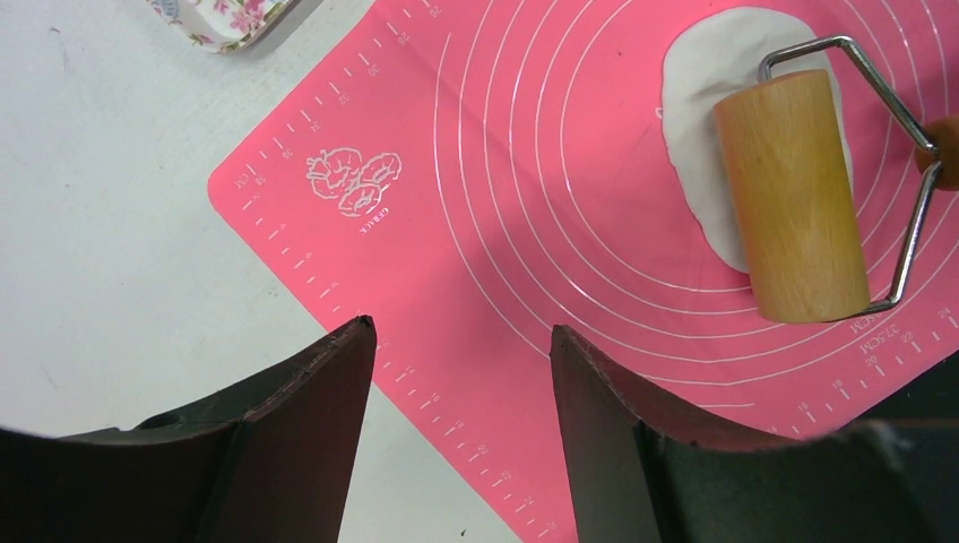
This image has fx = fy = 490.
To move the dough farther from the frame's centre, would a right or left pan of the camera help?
left
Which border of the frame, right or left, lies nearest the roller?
right
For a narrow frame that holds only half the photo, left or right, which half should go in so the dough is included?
right
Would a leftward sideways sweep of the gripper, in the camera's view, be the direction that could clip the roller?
no
